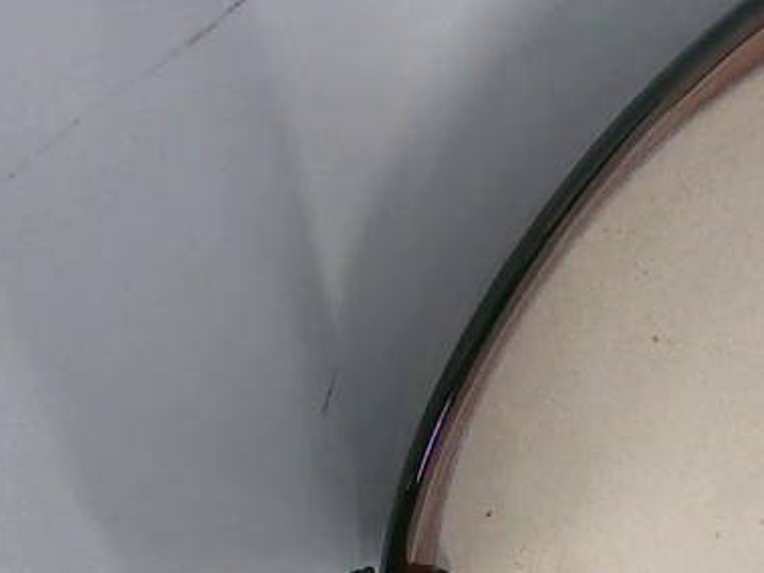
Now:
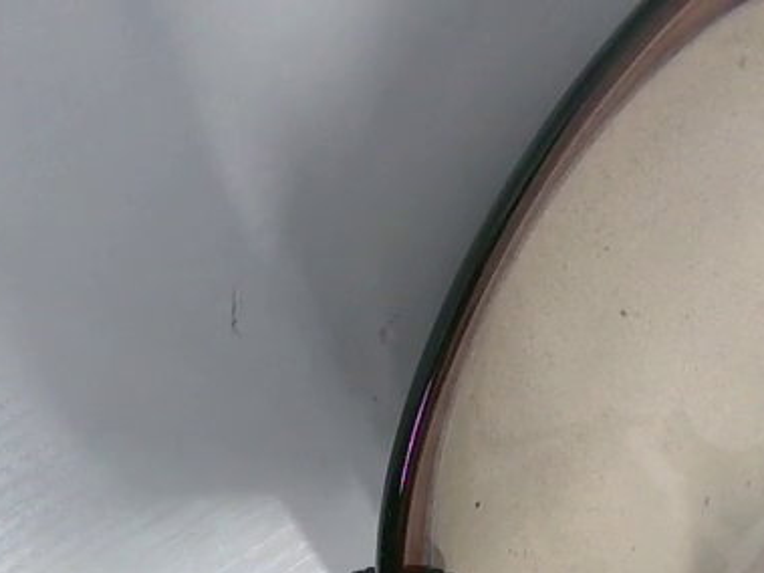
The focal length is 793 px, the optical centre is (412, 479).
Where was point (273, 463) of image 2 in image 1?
[320, 549]
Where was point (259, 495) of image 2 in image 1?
out of view
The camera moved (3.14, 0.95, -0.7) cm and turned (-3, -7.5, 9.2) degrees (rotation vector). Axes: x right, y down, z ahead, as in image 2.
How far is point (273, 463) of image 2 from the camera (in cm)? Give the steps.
Match in image 1: (320, 549)
Lens distortion: small
With the camera's turn undone = (320, 549) rotated by (3, 7.5, -9.2) degrees = (433, 513)
Disparity in x = 433 - 273 = 160 px
Pixels from centre = 433 - 412 = 21 px
Depth = (focal length · move right - pixels from centre · move ahead) / disparity = (793 · 3.14 - 21 · (-0.7)) / 160 = (2490.02 - (-14.7)) / 160 = 2504.72 / 160 = 15.7 cm
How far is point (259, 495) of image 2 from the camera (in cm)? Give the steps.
Match in image 1: out of view, so can't triangulate
Estimated depth ≈ 15.8 cm
